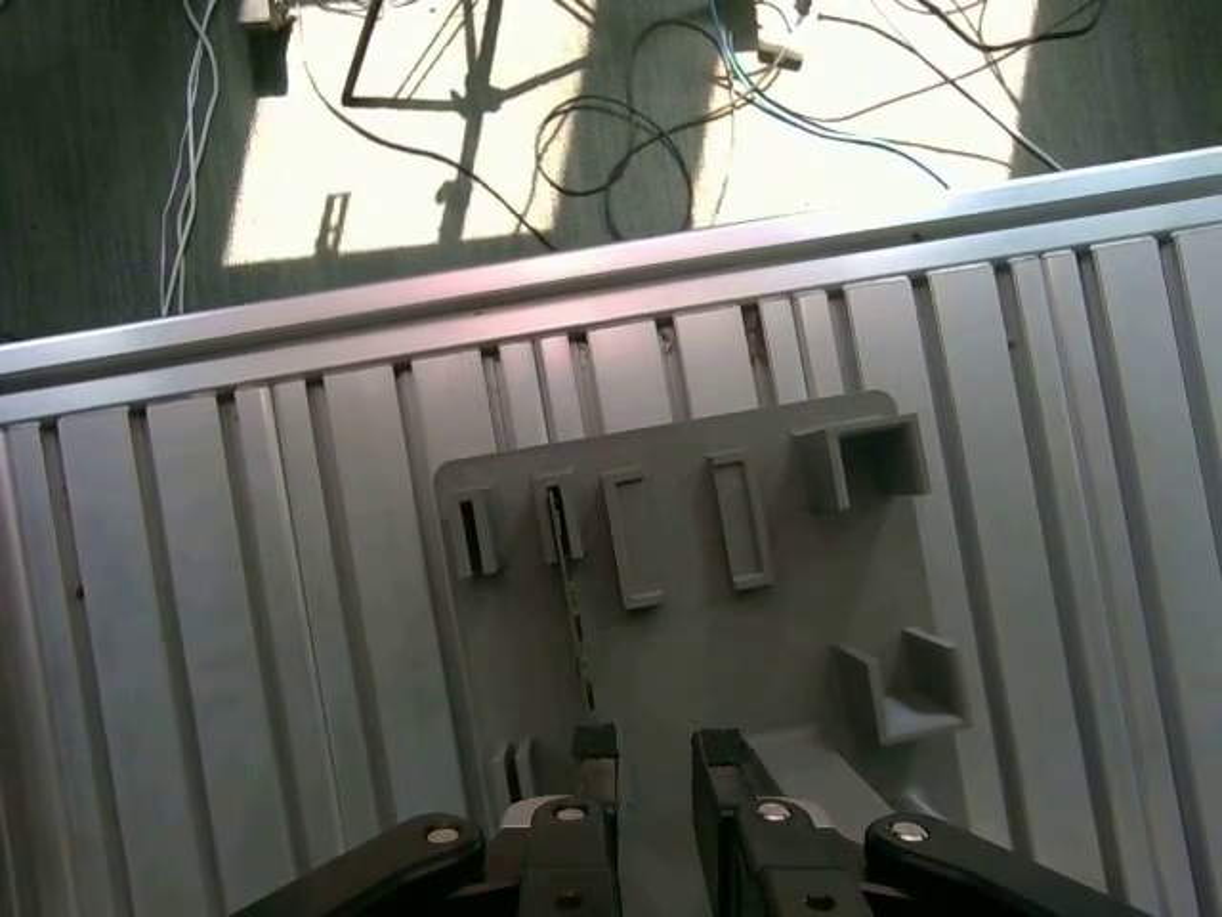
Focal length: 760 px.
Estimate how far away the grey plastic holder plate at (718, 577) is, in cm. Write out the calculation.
True size ≈ 20.4 cm
Edge pixels: (472, 699), (933, 630)
Size in the image = √((933 - 472)² + (699 - 630)²) = 466 px
Distance = focal length · true size / size in the image = 760 · 20.4 / 466 = 33.3 cm
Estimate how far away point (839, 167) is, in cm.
120.0
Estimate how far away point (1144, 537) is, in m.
0.342
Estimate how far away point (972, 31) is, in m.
1.219
